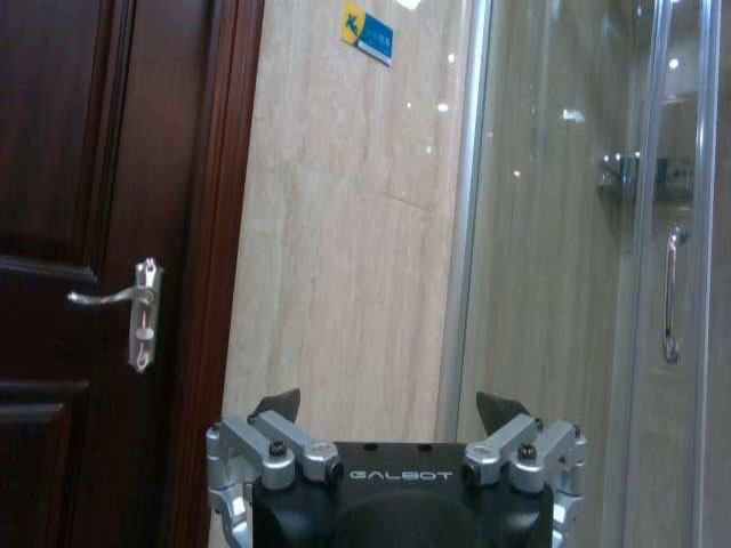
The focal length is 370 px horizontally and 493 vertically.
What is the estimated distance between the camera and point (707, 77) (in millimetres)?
548

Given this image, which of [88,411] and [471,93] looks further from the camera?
[471,93]

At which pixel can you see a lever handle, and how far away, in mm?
[118, 297], 616 mm

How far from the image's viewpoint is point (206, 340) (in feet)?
1.944

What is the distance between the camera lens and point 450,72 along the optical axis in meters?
0.858

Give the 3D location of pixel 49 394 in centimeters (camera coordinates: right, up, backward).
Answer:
(-50.9, -14.0, -58.1)

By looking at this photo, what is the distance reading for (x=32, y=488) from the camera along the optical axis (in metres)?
0.569

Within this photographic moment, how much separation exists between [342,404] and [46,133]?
59.9 cm

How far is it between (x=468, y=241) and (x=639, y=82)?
1.219 feet

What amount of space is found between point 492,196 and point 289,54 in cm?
48.7

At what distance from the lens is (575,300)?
0.667m

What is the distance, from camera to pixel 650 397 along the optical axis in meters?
0.559

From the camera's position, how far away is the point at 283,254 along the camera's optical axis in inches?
26.52

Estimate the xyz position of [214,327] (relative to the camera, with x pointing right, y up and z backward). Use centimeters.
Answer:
(-25.4, -6.1, -59.8)

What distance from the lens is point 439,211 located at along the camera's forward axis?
84.1cm

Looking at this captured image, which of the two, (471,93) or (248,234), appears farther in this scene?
(471,93)

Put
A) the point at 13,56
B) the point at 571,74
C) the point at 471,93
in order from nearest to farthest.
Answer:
the point at 13,56 → the point at 571,74 → the point at 471,93

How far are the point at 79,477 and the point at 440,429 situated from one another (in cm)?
67.0
